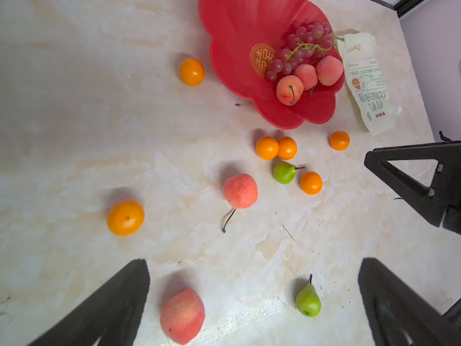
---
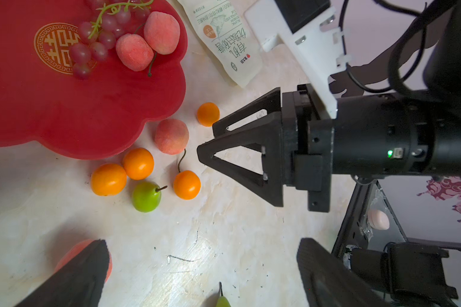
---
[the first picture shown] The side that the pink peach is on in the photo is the right.
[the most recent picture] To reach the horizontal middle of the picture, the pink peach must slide right.
